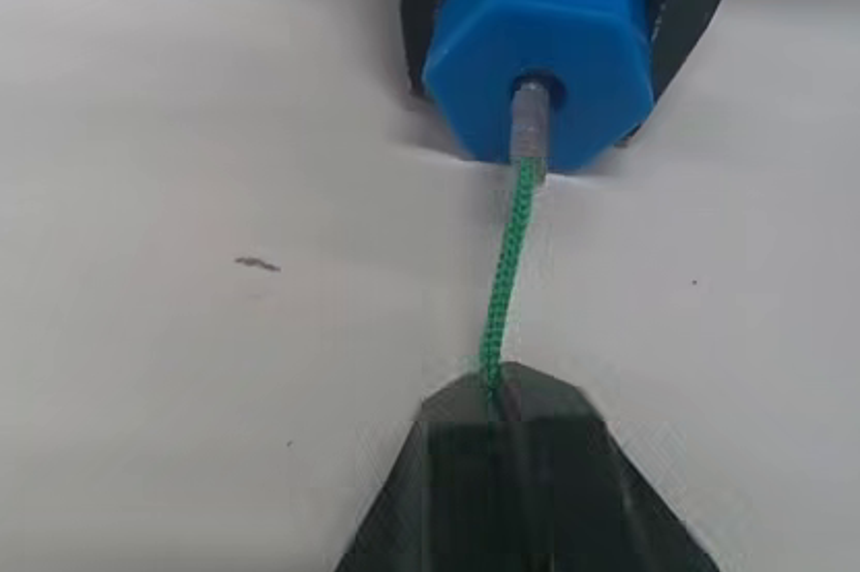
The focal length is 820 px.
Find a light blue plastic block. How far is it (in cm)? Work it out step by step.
Pixel: (548, 1)
Opposite edges: (441, 12), (647, 41)
Apparent size = sqrt((647 - 441)^2 + (41 - 12)^2) = 208 px
Actual size ≈ 2.8 cm
Distance = focal length * actual size / apparent size = 820 * 2.8 / 208 = 11.0 cm
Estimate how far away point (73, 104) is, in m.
0.126
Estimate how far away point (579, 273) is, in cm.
11.5
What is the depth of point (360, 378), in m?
0.105
